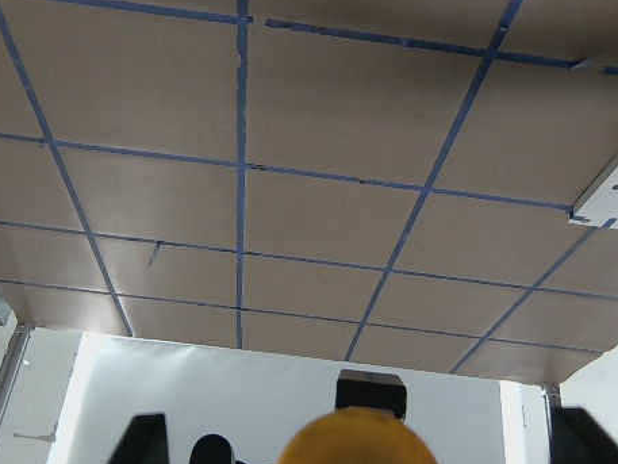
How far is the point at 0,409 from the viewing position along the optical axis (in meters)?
1.269

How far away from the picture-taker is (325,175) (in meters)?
0.795

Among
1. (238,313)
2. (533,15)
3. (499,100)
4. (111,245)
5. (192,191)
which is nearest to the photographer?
(533,15)

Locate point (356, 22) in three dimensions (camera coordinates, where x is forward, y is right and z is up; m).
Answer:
(0.575, 0.044, 0.195)

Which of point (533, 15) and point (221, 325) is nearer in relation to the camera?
point (533, 15)

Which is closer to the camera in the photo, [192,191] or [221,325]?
[192,191]

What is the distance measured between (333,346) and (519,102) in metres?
0.794

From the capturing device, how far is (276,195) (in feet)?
2.767

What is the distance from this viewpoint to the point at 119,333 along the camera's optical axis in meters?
1.356

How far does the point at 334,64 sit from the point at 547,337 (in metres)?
0.794

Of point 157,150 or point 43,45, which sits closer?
point 43,45

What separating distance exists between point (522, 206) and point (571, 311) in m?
0.358

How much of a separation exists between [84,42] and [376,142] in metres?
0.334

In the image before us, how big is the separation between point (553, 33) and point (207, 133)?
39.0 centimetres

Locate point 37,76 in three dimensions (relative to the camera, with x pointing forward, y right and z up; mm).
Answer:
(668, -293, 168)

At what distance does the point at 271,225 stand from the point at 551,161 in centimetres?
39.1

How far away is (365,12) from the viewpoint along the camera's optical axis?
56.5cm

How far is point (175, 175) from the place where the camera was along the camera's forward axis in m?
0.819

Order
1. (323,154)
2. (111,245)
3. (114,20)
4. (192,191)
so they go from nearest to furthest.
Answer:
(114,20) < (323,154) < (192,191) < (111,245)

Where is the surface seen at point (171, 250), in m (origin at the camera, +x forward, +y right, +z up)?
(1.007, -0.221, -0.030)

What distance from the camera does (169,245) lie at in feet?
3.255

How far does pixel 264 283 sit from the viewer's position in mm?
1086

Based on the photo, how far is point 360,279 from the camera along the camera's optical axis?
104.4 cm
